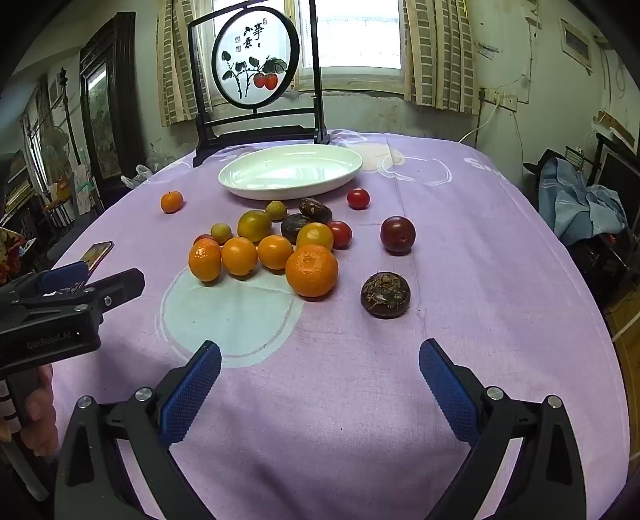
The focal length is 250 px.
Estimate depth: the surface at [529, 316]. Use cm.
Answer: 17.3 cm
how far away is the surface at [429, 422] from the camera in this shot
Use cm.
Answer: 12.8 cm
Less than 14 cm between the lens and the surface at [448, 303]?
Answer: No
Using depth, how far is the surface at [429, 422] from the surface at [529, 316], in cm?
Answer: 14.8 cm
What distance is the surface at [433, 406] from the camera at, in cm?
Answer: 13.6 cm
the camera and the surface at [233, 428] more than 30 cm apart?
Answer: No
